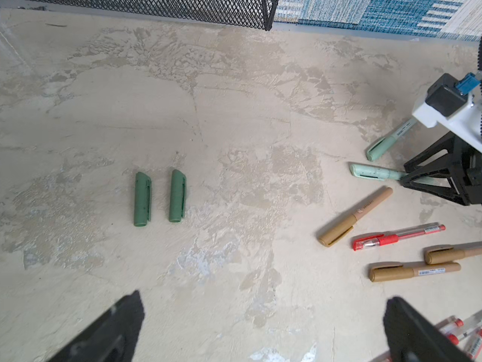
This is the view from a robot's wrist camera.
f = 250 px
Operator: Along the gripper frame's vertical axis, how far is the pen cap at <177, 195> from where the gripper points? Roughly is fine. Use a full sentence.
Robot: The up/down offset of the pen cap at <177, 195> from the tool axis, in the end effector's frame, is 0.07 m down.
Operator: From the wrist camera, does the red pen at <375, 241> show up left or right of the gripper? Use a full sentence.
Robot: To line up with the red pen, the gripper must shift right.
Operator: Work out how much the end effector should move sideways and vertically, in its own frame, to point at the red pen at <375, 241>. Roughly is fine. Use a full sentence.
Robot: The in-plane displacement from the gripper axis to the red pen at <375, 241> amounts to 0.15 m to the right and 0.14 m down.
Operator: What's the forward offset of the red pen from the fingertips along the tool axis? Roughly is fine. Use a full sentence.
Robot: The approach depth from the fingertips to the red pen is about 0.19 m.
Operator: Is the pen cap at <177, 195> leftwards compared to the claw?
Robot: yes
